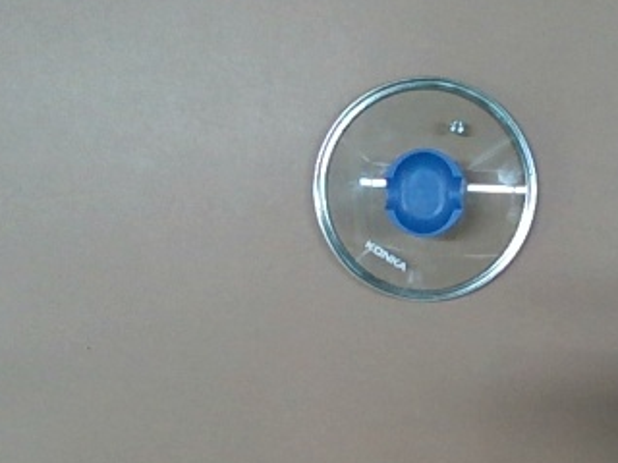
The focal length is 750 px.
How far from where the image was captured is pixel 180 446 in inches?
24.88

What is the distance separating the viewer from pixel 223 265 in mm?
617

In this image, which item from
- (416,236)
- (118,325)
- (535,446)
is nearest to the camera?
(416,236)

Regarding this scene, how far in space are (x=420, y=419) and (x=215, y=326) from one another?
0.602 ft

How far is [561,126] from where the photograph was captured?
570 mm

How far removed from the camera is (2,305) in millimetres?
647

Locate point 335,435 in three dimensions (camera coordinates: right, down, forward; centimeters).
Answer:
(2.1, 16.9, 61.1)

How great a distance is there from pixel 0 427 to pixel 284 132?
344 mm

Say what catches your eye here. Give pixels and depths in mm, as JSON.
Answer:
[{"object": "lid", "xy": [427, 190], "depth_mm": 530}]

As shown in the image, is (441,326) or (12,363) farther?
(12,363)

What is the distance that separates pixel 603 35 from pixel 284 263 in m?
0.302

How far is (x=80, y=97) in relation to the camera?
627 mm

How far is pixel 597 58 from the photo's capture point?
1.848ft

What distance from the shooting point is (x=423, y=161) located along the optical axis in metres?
0.531

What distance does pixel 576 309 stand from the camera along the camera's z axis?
1.887 ft

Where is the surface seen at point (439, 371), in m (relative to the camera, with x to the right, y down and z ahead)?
(0.106, 0.114, 0.595)

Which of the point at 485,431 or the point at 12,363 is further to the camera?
the point at 12,363

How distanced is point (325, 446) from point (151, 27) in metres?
0.355
